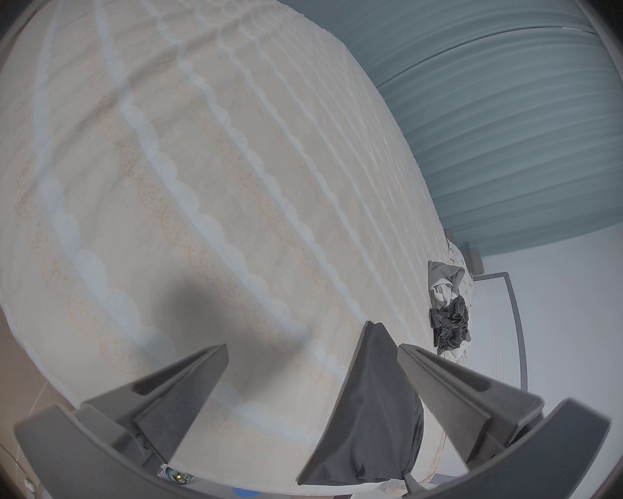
What's the distance to the spot at pixel (407, 203) from the camera position?
(A) 0.969 meters
(B) 1.798 meters
(C) 0.282 meters
(D) 0.523 meters
(D)
If I drew a straight line from the spot at pixel (143, 203) to the spot at pixel (262, 169), how long would it be?
(A) 0.108 meters
(B) 0.053 meters
(C) 0.155 meters
(D) 0.076 meters
(A)
Would you say the spot at pixel (143, 203) or the spot at pixel (302, 319) is farther from the camera?
(A) the spot at pixel (143, 203)
(B) the spot at pixel (302, 319)
(B)
Give an estimate of the distance between the spot at pixel (144, 284) and the spot at pixel (407, 203).
(A) 0.907 meters
(B) 0.609 meters
(B)
Between the spot at pixel (302, 319) and the spot at pixel (199, 294), how far is it?
(A) 0.093 meters
(B) 0.060 meters
(A)
How far back from the lens is the spot at pixel (262, 169)?
(A) 0.063 meters
(B) 0.169 meters
(C) 0.103 meters
(D) 0.276 meters
(B)
